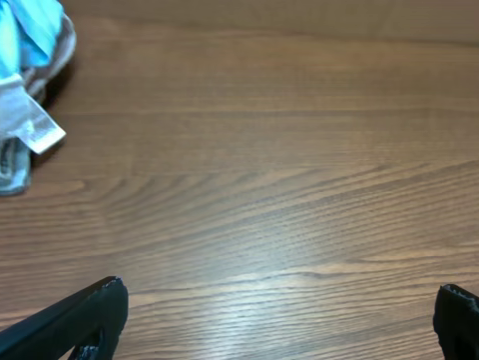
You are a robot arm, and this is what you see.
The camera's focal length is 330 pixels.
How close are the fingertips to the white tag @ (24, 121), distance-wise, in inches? roughly 11.5 inches
